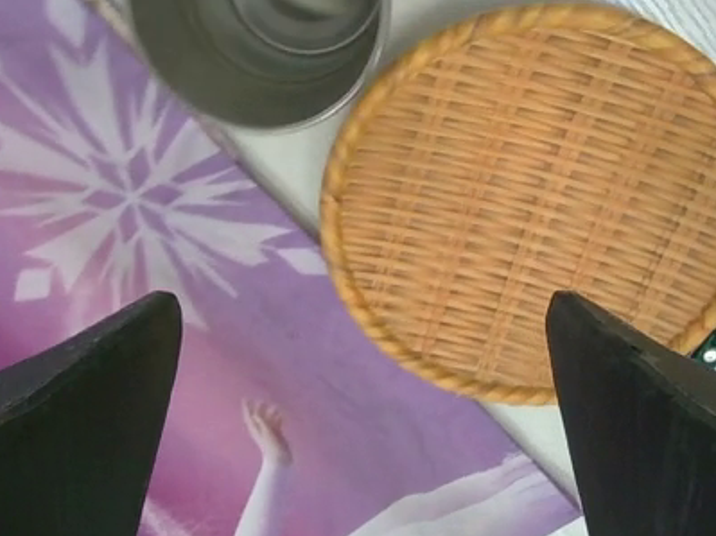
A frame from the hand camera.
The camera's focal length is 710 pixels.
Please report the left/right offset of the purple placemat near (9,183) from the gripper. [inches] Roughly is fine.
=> left 6 in
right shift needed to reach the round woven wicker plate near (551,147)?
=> yes
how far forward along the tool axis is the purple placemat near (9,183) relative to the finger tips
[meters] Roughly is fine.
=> 0.13 m
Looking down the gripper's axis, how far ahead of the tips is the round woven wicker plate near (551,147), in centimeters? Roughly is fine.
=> 12 cm
